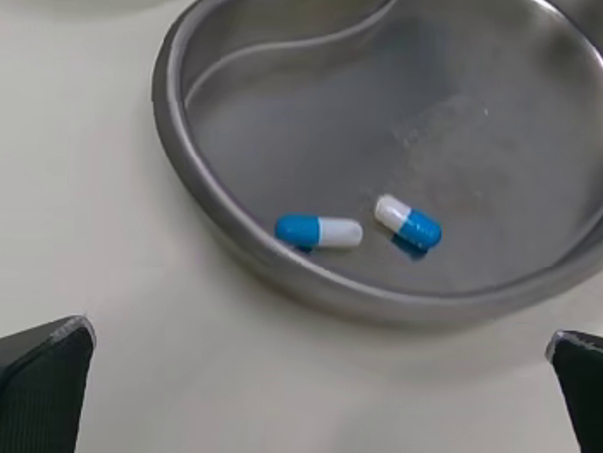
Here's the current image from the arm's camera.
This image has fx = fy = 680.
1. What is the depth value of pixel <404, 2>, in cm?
22.9 centimeters
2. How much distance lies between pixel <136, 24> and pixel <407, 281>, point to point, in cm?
10.3 centimeters
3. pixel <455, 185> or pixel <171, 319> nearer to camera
pixel <171, 319>
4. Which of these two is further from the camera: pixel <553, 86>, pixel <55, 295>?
pixel <553, 86>
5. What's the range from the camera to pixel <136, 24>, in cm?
19.3 centimeters
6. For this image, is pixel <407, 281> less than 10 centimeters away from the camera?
no
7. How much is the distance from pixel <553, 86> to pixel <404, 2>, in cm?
5.7 centimeters
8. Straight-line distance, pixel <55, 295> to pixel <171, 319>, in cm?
2.6 centimeters
